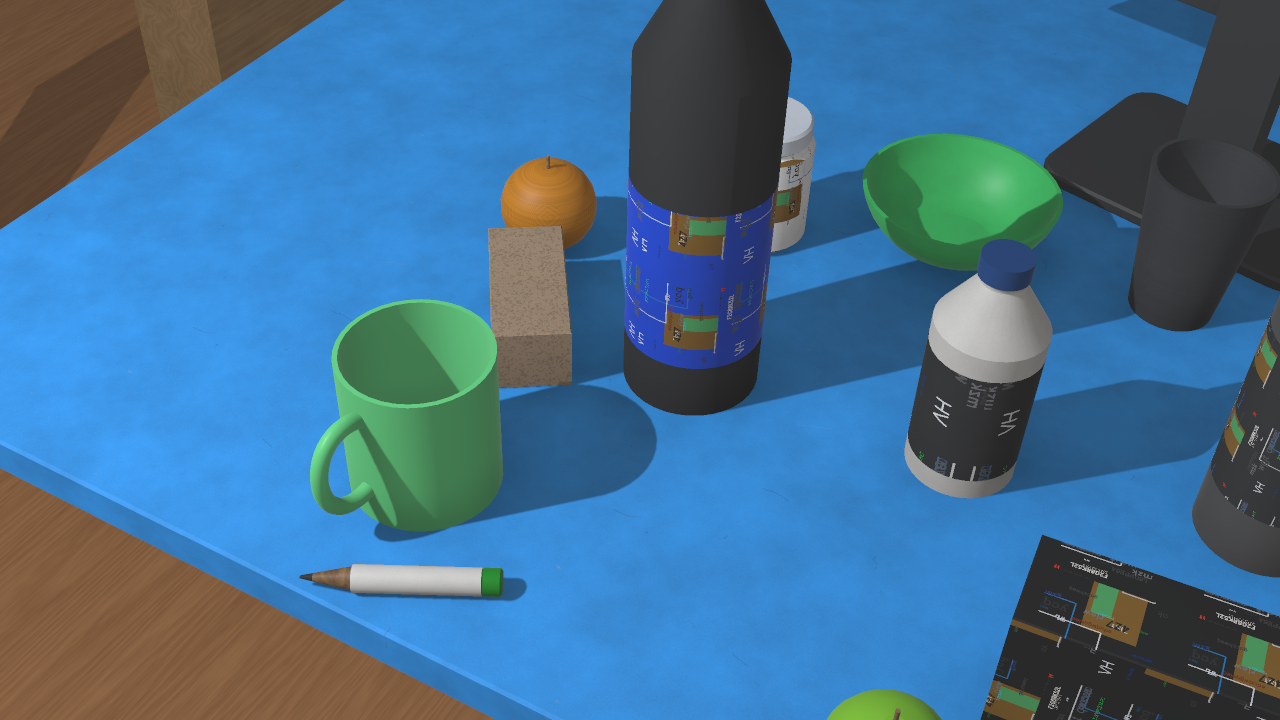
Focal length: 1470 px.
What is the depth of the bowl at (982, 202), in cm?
103.3
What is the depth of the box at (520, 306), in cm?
92.3
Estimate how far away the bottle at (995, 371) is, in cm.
82.2
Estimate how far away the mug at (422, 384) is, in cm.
85.0
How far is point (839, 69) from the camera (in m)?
1.248
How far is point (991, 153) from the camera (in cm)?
108.8
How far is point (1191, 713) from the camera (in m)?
0.672
